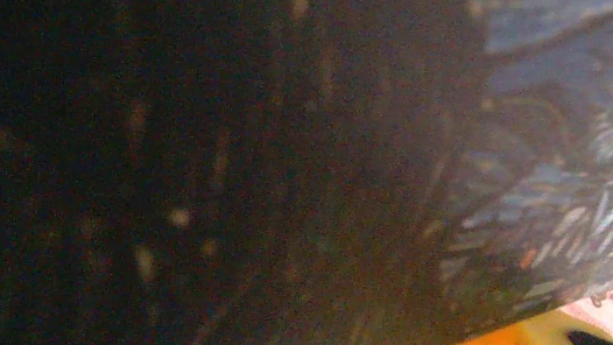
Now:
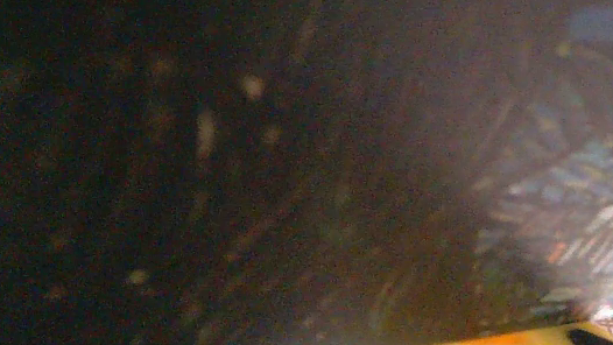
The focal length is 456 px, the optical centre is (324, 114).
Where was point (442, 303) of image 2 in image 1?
on the gripper
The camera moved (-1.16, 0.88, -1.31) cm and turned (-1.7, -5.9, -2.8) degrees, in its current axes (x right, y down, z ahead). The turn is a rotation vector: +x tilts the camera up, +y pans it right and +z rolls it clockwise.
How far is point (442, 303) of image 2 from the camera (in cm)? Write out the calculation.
Match in image 1: it moves with the camera, so can't triangulate
Depth ≈ 5.3 cm
